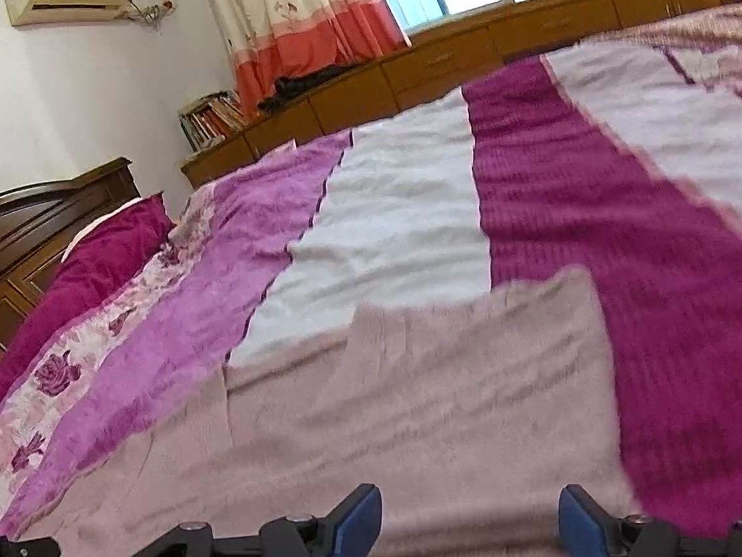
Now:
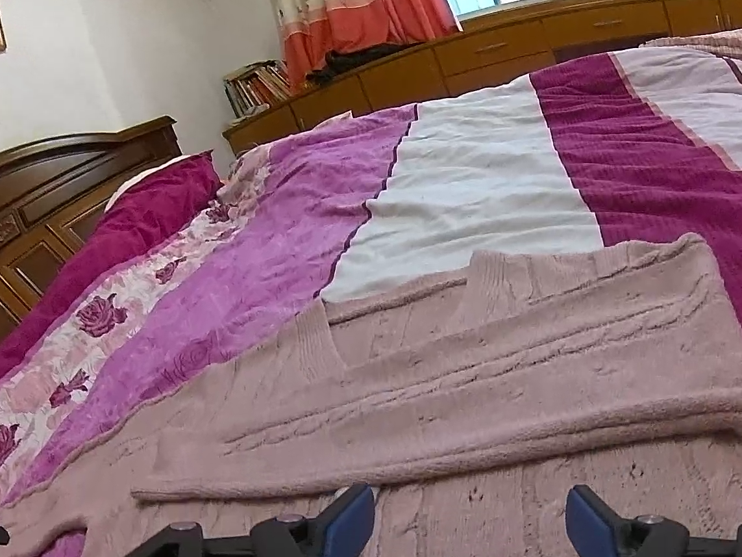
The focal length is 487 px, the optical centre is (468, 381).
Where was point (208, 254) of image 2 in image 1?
[154, 303]
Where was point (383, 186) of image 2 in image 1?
[310, 225]
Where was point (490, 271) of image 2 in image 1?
[369, 329]
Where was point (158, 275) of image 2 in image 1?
[111, 327]
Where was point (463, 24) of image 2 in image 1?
[412, 38]
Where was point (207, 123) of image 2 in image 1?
[164, 159]
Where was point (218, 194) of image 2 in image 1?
[169, 237]
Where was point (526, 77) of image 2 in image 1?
[458, 91]
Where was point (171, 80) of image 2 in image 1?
[125, 120]
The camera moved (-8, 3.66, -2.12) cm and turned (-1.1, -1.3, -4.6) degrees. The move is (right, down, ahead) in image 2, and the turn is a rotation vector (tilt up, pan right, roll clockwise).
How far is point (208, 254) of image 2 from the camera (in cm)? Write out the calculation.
Match in image 1: (154, 303)
Lens distortion: too large to triangulate
Estimated depth ≈ 92.6 cm
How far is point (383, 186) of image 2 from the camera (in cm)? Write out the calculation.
Match in image 1: (310, 225)
Lens distortion: too large to triangulate
Estimated depth ≈ 77.5 cm
